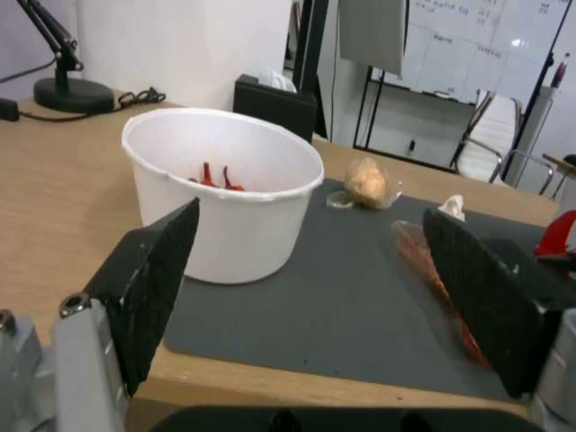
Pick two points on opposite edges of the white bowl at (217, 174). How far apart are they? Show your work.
Actual span ~ 22.0 cm
Edges: (194, 277), (232, 113)
Apparent span = sqrt((232 - 194)**2 + (277 - 113)**2) = 168 px
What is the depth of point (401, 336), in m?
0.309
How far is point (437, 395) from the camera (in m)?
0.264
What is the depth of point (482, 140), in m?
2.495
